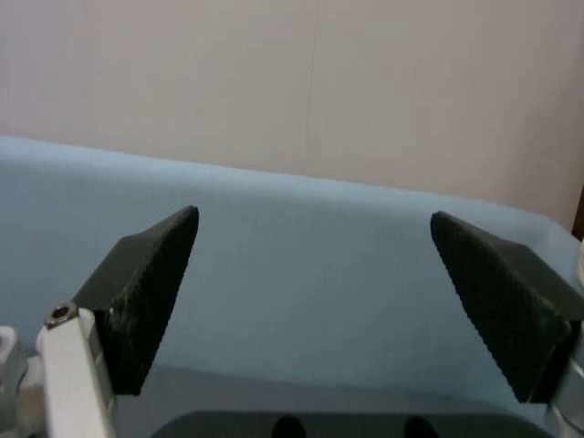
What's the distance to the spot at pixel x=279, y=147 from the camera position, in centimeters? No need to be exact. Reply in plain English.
The distance between the lens and the spot at pixel x=279, y=147 is 47 cm.
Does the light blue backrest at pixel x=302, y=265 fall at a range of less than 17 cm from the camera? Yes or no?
No.
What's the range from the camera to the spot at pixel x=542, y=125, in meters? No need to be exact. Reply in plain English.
The spot at pixel x=542, y=125 appears at a camera distance of 0.47 m.
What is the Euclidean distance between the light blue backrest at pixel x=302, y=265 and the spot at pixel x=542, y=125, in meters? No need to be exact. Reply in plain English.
The real-world distance between the light blue backrest at pixel x=302, y=265 and the spot at pixel x=542, y=125 is approximately 0.43 m.
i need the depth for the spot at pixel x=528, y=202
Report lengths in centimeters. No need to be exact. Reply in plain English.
The camera is separated from the spot at pixel x=528, y=202 by 50 cm.
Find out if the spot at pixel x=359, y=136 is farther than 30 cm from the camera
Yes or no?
Yes.
